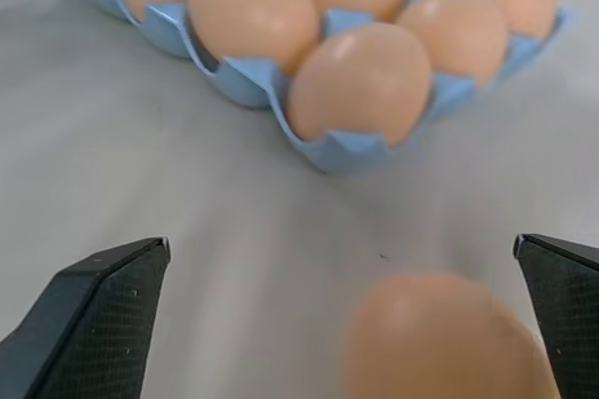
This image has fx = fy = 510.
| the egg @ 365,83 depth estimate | 15.7 centimetres. |
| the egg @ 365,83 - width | 4.5 centimetres. |
